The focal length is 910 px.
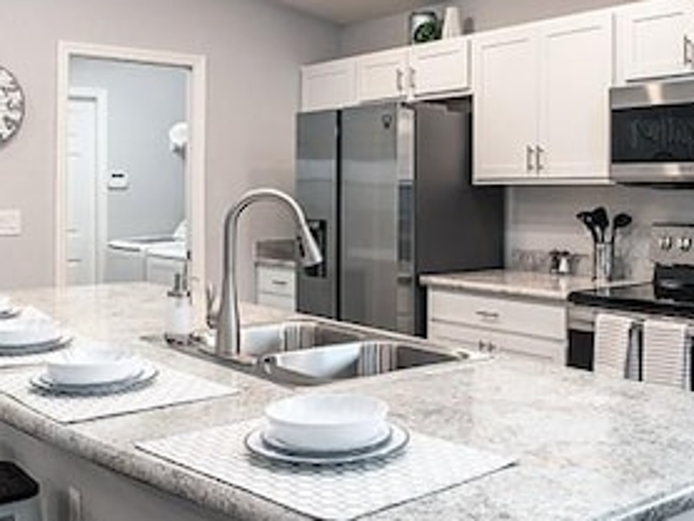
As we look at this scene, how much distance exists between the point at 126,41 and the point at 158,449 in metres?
3.90

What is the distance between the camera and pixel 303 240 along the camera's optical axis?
209cm

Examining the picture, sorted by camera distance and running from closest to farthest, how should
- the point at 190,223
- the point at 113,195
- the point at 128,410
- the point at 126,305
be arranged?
the point at 128,410 → the point at 126,305 → the point at 190,223 → the point at 113,195

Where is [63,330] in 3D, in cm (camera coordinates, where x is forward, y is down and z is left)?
(256, 18, 74)

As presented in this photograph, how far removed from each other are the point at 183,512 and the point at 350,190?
9.58 feet

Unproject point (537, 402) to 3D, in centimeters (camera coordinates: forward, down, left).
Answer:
(162, 25, -34)

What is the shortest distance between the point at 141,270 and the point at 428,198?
122 inches

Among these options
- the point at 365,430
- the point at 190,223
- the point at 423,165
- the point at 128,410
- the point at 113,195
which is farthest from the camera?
the point at 113,195

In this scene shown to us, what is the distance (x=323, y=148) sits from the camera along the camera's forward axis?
473 centimetres

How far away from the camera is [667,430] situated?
1419mm

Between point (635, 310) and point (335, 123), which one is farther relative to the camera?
point (335, 123)

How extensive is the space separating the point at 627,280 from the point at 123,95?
451cm

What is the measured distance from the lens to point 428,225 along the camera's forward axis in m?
4.19

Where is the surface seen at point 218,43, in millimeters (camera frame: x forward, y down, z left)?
(5185, -1235, 717)

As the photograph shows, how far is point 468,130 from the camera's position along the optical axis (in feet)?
14.1

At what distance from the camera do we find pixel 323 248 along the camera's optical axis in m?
4.70

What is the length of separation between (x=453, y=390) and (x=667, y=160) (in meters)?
1.92

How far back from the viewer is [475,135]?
4211 millimetres

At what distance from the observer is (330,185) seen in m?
4.67

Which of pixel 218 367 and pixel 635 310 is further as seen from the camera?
pixel 635 310

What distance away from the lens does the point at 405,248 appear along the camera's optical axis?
420 centimetres

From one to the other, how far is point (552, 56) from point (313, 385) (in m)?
2.39

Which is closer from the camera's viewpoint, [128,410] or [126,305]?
[128,410]
